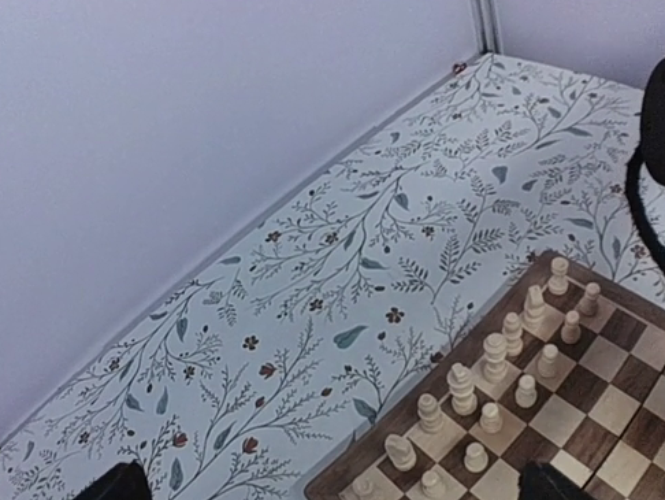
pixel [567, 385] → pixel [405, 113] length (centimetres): 47
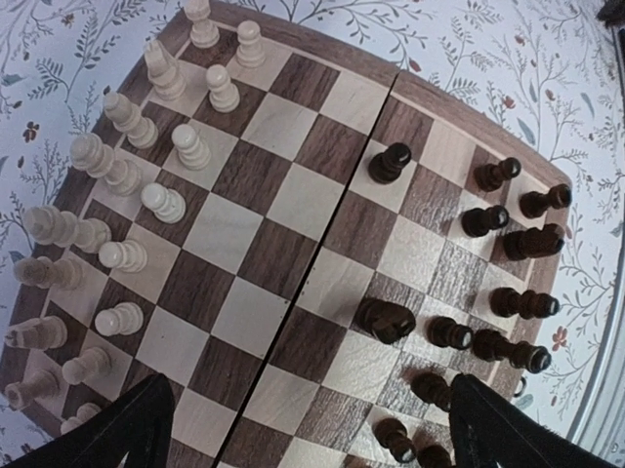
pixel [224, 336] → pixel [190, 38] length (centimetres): 17
